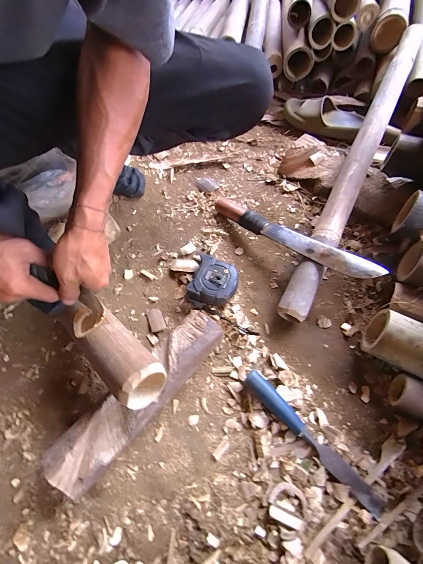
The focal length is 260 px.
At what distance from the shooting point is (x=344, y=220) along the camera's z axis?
47.5 cm

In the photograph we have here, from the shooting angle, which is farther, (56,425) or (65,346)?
(65,346)

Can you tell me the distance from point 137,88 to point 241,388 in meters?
0.41

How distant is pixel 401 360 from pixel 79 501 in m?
0.47

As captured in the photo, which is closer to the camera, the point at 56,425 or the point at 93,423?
the point at 93,423

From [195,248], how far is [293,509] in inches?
16.96

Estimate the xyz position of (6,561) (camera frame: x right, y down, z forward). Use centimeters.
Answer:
(-23.5, 32.1, 29.8)

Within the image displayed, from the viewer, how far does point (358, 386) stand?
398mm

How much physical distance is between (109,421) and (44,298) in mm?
179

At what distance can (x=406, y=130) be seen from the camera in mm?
480

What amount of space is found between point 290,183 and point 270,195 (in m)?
0.06

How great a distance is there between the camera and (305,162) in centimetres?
61.9

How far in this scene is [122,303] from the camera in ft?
1.56

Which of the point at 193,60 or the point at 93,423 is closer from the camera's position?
the point at 93,423

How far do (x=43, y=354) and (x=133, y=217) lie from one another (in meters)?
0.33

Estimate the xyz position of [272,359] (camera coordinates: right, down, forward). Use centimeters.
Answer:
(9.7, 12.3, 41.1)

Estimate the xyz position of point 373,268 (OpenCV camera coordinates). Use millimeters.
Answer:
(253, -21, 405)

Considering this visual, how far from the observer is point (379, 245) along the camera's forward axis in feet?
1.72

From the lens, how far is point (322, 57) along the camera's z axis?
0.77 meters

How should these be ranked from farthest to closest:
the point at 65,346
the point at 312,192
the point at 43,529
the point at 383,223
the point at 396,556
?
the point at 312,192 → the point at 383,223 → the point at 65,346 → the point at 43,529 → the point at 396,556

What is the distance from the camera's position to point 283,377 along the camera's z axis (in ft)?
1.31

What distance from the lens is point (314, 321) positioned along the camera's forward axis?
45.5cm

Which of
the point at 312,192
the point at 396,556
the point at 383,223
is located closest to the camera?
the point at 396,556
